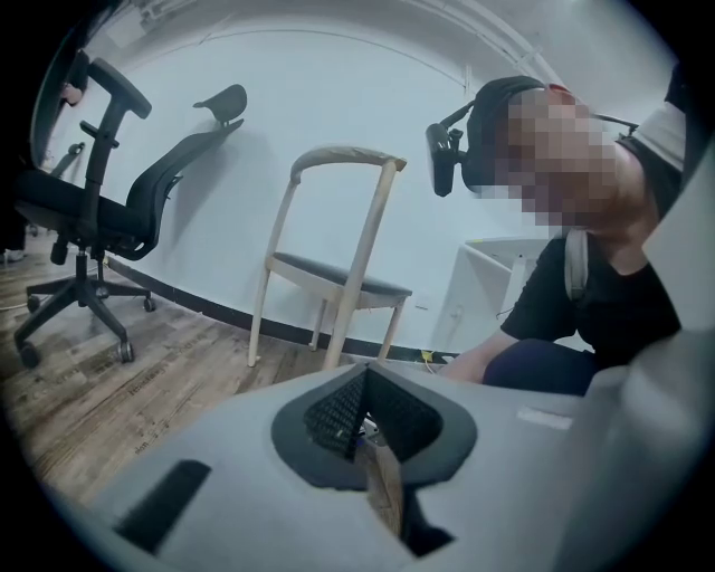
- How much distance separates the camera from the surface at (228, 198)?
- 645 millimeters.
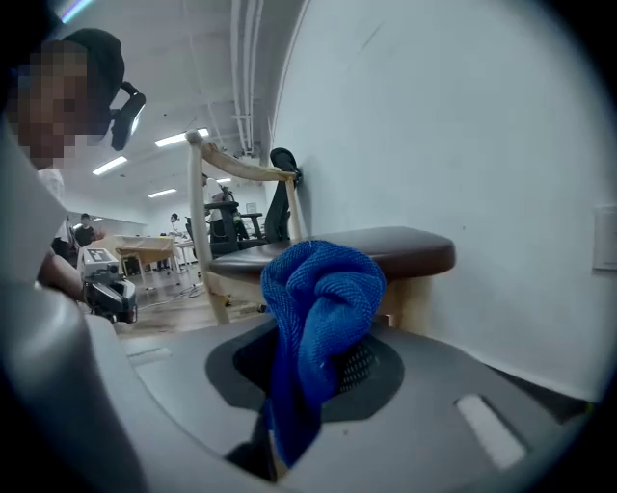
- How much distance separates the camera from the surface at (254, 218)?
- 1414 millimeters.
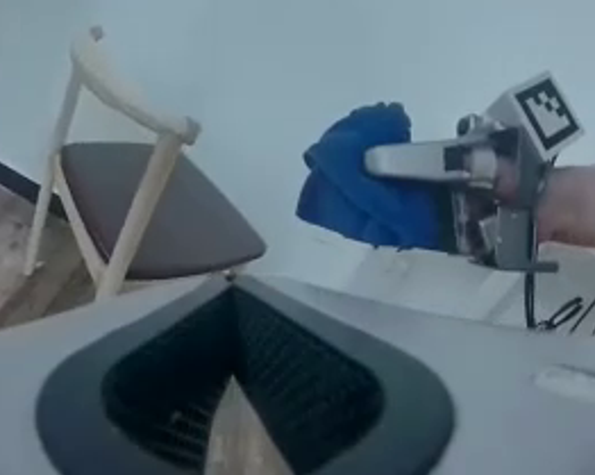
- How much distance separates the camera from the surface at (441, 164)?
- 272 millimeters.
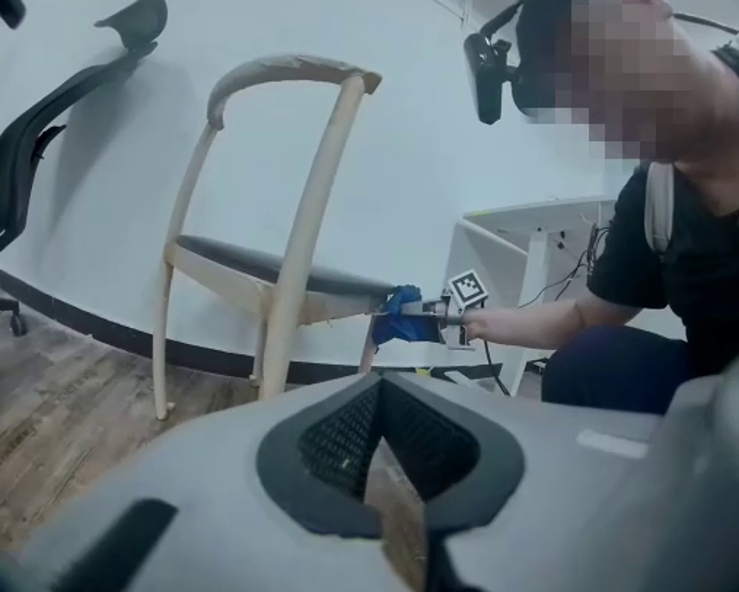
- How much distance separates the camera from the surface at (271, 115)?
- 548 millimeters.
